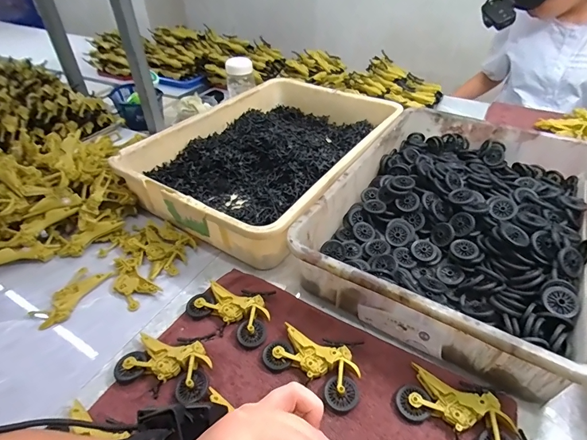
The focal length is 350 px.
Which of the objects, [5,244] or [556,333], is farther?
[5,244]

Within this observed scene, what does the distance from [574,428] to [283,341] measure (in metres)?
0.322

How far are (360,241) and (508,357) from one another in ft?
0.827

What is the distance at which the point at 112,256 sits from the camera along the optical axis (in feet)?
1.825

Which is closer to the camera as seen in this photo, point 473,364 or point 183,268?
point 473,364

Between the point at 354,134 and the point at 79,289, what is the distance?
2.029ft

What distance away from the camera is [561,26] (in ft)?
3.087

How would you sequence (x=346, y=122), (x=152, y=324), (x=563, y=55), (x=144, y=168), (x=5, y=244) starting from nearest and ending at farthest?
(x=152, y=324), (x=5, y=244), (x=144, y=168), (x=346, y=122), (x=563, y=55)

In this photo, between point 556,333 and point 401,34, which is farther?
point 401,34

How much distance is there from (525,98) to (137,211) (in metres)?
1.134

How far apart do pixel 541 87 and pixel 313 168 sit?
0.829 metres

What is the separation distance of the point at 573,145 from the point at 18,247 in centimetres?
96.2

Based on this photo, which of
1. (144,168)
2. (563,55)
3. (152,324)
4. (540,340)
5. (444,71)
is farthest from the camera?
(444,71)

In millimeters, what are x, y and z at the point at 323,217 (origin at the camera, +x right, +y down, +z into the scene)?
(46, -4, 524)

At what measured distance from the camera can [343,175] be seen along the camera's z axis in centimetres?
56.0

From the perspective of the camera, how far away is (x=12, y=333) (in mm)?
455

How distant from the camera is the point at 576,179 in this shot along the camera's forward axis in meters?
0.648

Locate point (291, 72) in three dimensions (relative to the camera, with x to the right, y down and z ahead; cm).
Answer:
(-0.4, -41.8, 99.3)

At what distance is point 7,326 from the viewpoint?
46.4cm

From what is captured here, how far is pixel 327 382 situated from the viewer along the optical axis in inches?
15.24

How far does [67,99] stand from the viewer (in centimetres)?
83.5

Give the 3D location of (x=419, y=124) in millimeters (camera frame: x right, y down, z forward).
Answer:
(279, -210, 767)

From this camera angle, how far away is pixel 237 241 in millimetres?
517
